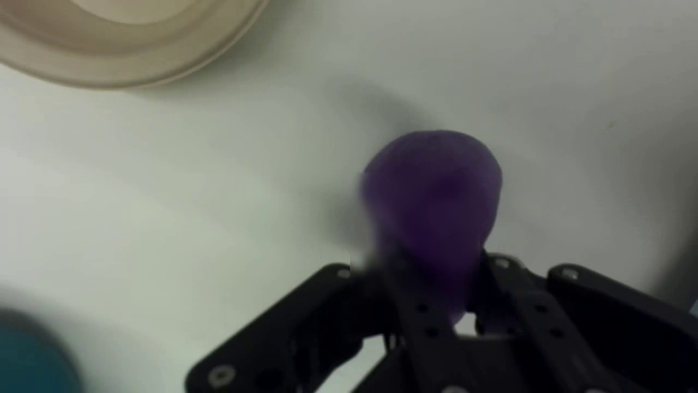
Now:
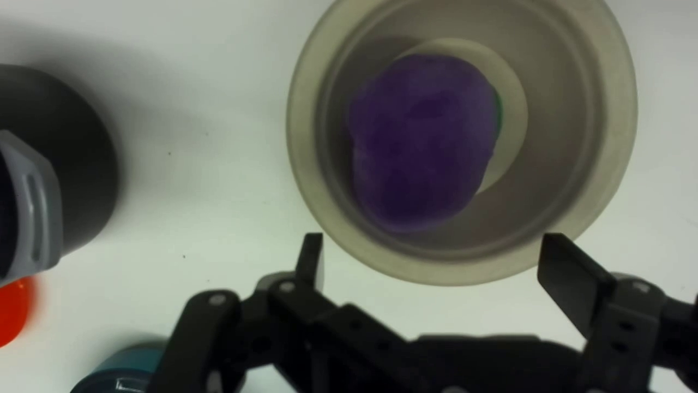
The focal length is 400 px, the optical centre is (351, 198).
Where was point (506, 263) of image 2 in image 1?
[133, 67]
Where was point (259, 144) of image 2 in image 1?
out of view
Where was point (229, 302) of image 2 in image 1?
on the gripper
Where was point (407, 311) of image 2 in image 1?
[61, 169]
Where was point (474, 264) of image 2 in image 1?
[91, 60]
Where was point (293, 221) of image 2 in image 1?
out of view
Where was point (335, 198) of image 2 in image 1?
out of view
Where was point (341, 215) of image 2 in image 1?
out of view
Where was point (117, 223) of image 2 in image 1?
out of view
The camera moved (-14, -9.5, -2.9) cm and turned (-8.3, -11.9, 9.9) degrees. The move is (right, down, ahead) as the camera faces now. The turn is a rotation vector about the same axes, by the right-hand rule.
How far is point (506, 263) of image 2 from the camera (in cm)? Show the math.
In image 1: (133, 67)
Lens distortion: small
Without the rotation = (133, 67) rotated by (8.3, 11.9, -9.9) degrees = (200, 47)
Parallax in x = 200 - 506 = -306 px
Pixels from centre = 200 - 351 = -151 px
Depth = (focal length * move right - pixels from centre * move ahead) / parallax = (400 * (-14) - (-151) * (-2.9)) / (-306) = (-5600 - 437.9) / (-306) = -6037.9 / (-306) = 19.7 cm
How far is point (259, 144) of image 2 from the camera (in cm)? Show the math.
In image 1: out of view, so can't triangulate
Depth by eye ≈ 22.9 cm
